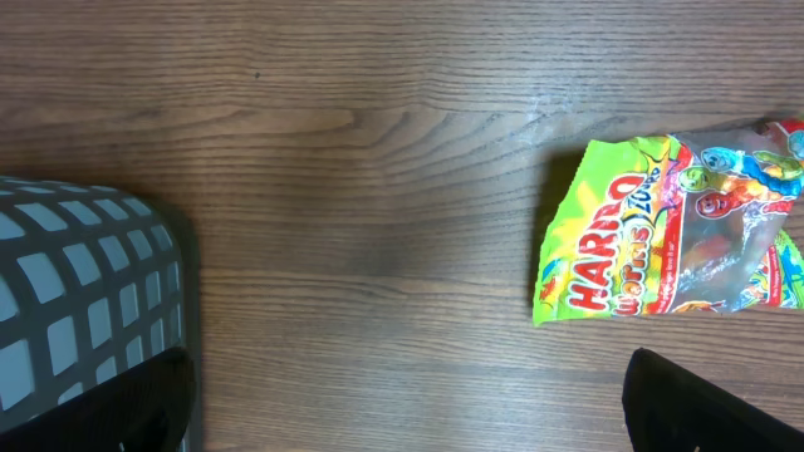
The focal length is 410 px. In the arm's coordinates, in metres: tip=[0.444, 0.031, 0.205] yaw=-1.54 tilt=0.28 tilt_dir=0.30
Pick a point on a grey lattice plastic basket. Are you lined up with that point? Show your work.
Grey lattice plastic basket: at (93, 306)
Going straight down, the gripper lands at: (423, 220)
Gap right in the image ≈ -0.156 m
Gap up in the image ≈ -0.025 m
Image right, in the arm's axes = (cos(yaw), sin(yaw)) = (cos(-1.54), sin(-1.54)) = (0.031, -1.000)
Image up, in the arm's axes = (-sin(yaw), cos(yaw)) = (1.000, 0.031)
Move = gap right × image right + gap up × image up = -0.156 × (0.031, -1.000) + (-0.025) × (1.000, 0.031) = (-0.030, 0.155) m
New position = tip + move = (0.444, 0.031) + (-0.030, 0.155) = (0.414, 0.186) m
Distance to move = √((-0.030)² + 0.155²) = 0.158 m
Lined up (within 0.02 m)? 0.158 ≥ 0.02, so no
